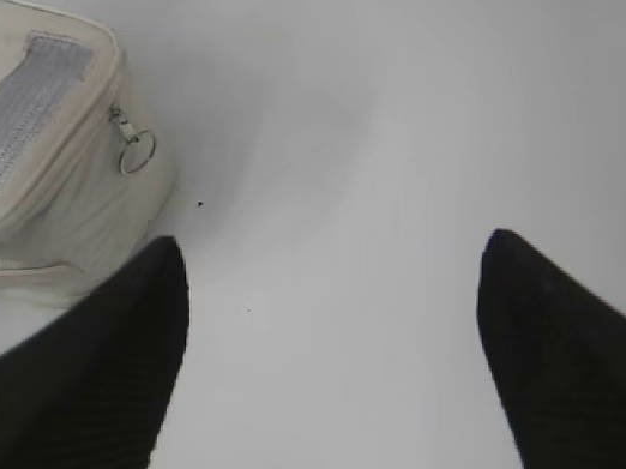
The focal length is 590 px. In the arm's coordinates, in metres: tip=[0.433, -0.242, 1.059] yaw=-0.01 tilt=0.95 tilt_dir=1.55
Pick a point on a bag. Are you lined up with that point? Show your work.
Bag: pixel (64, 193)
Where the gripper would land if it went straight down: (324, 427)
Offset right in the picture ≈ -0.130 m
Offset up in the picture ≈ 0.098 m
Picture right, in the arm's axes = (cos(yaw), sin(yaw)) = (cos(-0.01), sin(-0.01)) = (1.000, -0.010)
Picture up, in the arm's axes = (-sin(yaw), cos(yaw)) = (0.010, 1.000)
Move = offset right * picture right + offset up * picture up = -0.130 * (1.000, -0.010) + 0.098 * (0.010, 1.000) = (-0.129, 0.099) m
Goal = tip + move = (0.433, -0.242) + (-0.129, 0.099) = (0.304, -0.143) m
Distance to move = sqrt((-0.129)^2 + 0.099^2) = 0.163 m
Lined up (within 0.02 m)? 0.163 >= 0.02, so no
